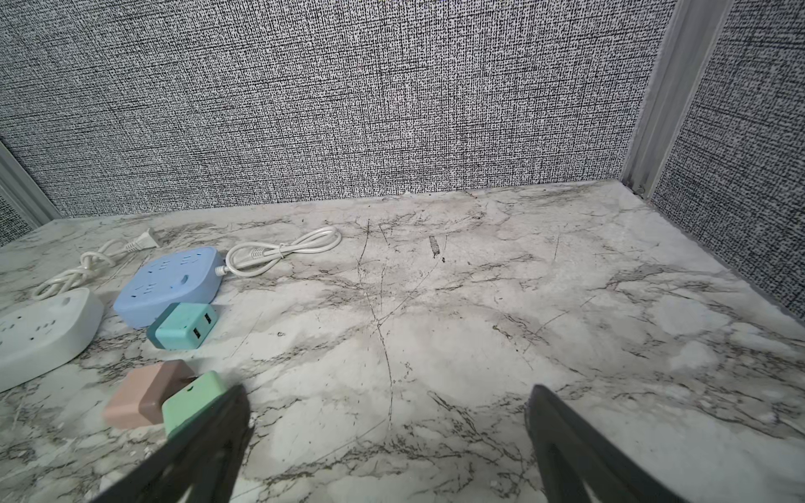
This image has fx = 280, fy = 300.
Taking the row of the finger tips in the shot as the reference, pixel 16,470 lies below it.
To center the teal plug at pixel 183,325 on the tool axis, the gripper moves 0.201m to the left and 0.107m down.
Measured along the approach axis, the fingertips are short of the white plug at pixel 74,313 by 0.181m.
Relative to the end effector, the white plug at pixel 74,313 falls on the left.
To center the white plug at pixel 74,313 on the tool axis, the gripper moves 0.341m to the left and 0.116m down.
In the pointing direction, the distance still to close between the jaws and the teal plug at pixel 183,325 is 0.152m.
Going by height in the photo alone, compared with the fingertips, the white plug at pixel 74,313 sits higher.
